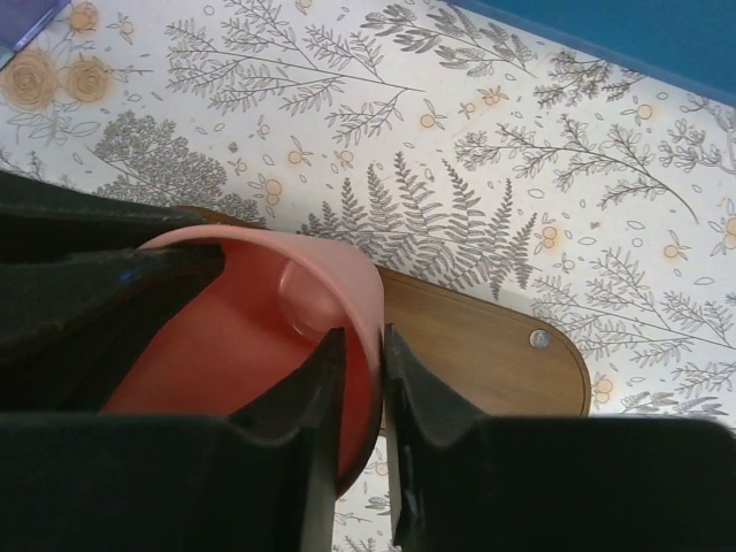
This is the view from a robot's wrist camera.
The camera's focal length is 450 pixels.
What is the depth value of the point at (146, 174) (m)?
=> About 0.300 meters.
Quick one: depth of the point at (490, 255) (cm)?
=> I'd say 29.4 centimeters.
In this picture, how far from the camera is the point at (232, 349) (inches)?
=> The depth is 7.6 inches.
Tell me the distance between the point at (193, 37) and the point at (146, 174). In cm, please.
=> I'd say 9.3 centimeters.
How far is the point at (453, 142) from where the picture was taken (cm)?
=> The depth is 28.7 centimeters.
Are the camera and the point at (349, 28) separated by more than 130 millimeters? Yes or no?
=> Yes
